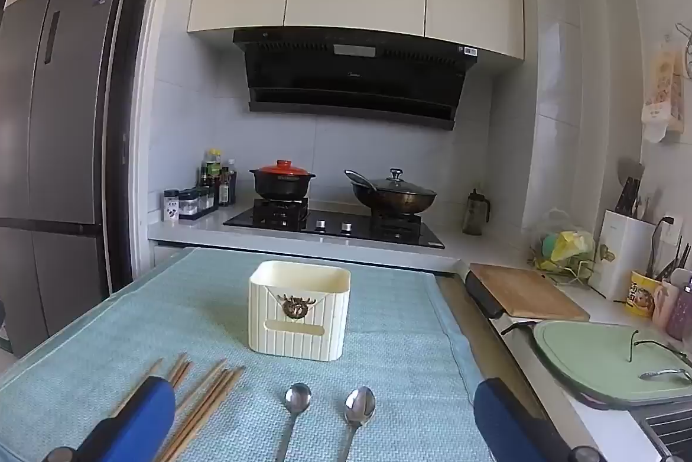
The physical width of the red-lidded pot comes out to 204 mm.
The physical width of the cream utensil holder at [297, 300] comes out to 156 mm.
The camera is separated from the wooden board at [523, 292] by 752 mm.
In this photo, of the green board at [586, 357] and the red-lidded pot, the more distant one is the red-lidded pot.
Judging by eye, the cream utensil holder at [297, 300] is 559 mm from the camera.
